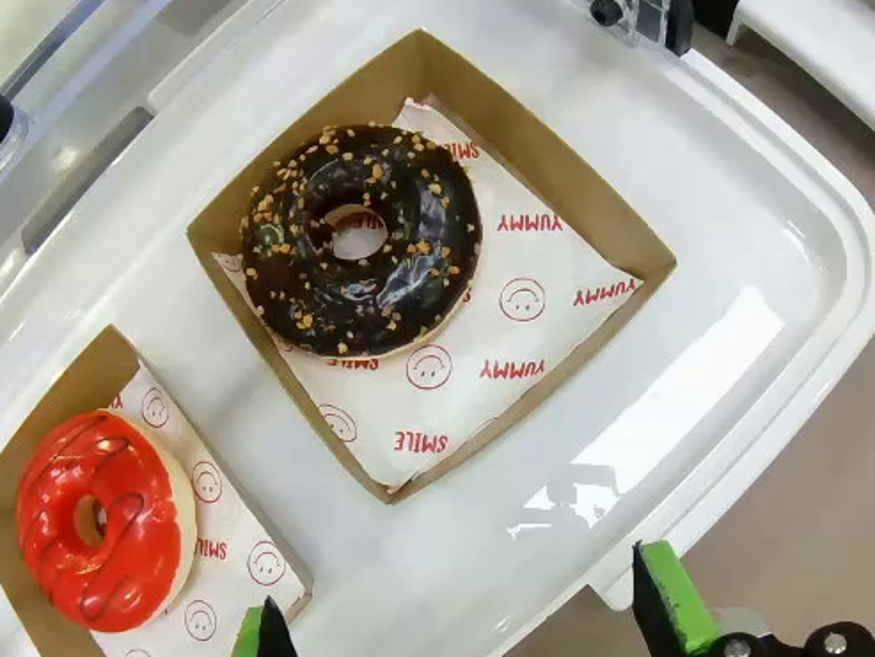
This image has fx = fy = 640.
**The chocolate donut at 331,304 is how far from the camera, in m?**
0.224 m

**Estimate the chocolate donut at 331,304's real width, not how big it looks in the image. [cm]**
8.8 cm

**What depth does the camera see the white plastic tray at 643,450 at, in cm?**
22.3 cm

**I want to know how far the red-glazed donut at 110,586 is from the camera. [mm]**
234 mm

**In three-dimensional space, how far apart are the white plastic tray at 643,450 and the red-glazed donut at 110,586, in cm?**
21.4 cm

